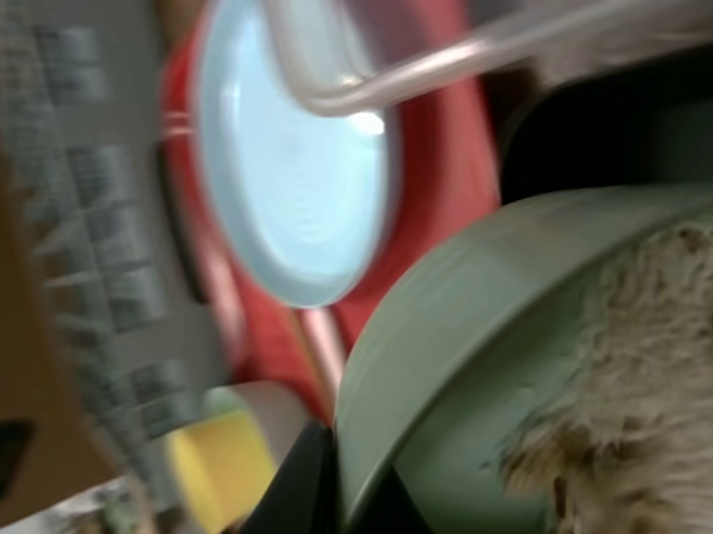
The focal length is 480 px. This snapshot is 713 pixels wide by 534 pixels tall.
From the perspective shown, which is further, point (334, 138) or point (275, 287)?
point (275, 287)

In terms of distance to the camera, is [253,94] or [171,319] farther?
[171,319]

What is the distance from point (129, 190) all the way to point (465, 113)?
1.002 feet

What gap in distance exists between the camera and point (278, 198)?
12.11 inches

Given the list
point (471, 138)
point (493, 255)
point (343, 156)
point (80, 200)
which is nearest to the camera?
point (493, 255)

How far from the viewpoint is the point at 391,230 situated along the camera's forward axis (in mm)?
235

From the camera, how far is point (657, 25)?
13.1cm

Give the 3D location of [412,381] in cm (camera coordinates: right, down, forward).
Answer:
(0.9, 1.8, 7.6)

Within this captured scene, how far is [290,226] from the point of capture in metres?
0.304

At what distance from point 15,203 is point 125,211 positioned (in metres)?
0.609

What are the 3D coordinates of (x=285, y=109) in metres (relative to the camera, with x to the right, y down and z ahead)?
(-0.041, -0.092, 0.278)

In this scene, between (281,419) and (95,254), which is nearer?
(281,419)

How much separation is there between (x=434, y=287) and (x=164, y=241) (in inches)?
14.13

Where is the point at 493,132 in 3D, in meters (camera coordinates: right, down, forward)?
(0.049, -0.048, 0.174)

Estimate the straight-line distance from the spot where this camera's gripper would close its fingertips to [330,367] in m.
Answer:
0.216

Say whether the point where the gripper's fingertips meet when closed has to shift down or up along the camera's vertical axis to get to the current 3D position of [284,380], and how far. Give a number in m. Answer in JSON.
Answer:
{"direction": "down", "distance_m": 0.054}

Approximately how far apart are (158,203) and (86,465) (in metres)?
0.762

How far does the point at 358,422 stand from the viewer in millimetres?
80

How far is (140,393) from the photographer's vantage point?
394 millimetres

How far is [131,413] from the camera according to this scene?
1.288ft

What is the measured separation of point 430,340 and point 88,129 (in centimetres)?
38.8

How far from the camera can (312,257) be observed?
0.293 m

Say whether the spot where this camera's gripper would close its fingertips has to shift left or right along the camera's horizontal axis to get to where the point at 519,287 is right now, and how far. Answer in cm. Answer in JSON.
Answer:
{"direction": "right", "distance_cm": 2.9}

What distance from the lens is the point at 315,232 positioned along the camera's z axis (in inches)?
11.25

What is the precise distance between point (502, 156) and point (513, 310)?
0.273 ft

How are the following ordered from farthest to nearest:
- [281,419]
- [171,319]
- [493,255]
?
1. [171,319]
2. [281,419]
3. [493,255]

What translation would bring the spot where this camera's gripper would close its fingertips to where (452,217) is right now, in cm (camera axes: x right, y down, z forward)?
(4.5, -5.6, 11.5)
